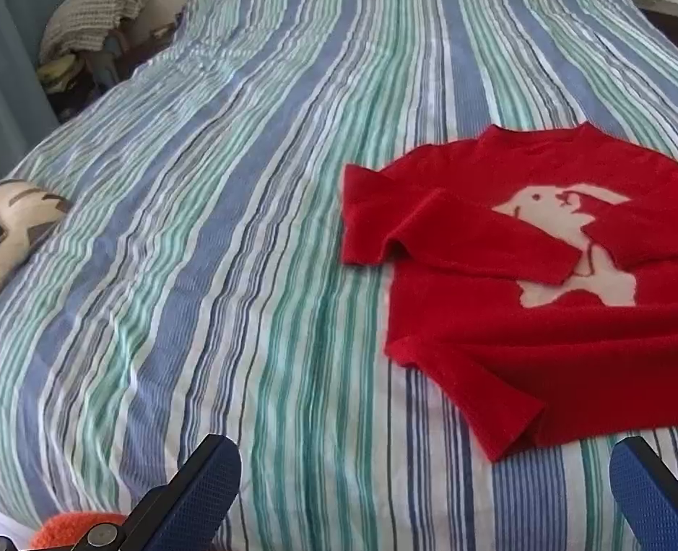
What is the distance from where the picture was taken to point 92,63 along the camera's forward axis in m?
1.835

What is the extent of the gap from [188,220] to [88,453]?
318 millimetres

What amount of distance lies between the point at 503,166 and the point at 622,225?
0.553 feet

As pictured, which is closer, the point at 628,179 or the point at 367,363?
the point at 367,363

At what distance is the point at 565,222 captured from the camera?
420 millimetres

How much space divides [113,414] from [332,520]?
0.778 feet

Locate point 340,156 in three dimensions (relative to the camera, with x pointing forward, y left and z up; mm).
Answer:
(597, 2, 163)

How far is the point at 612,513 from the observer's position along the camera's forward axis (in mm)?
236

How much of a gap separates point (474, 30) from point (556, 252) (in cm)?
87.9

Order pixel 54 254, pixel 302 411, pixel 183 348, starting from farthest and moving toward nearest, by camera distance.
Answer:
pixel 54 254 > pixel 183 348 > pixel 302 411

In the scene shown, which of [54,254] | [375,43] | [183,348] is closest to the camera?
[183,348]

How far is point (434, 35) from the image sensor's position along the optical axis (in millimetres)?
1014

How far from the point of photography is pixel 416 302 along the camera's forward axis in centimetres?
38.7

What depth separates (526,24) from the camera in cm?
97.5

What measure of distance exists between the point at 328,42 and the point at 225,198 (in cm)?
71.1

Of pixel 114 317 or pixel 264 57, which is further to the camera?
pixel 264 57

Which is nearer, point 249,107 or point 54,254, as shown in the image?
point 54,254

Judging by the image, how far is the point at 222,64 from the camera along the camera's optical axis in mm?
1120

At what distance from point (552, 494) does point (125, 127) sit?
3.527 feet

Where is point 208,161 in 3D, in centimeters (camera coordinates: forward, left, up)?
(67.6, 21.3, 18.2)

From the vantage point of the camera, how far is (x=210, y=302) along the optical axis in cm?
44.7

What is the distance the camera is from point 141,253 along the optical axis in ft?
1.818

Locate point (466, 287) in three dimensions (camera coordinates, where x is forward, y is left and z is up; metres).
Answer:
(0.384, -0.113, -0.010)
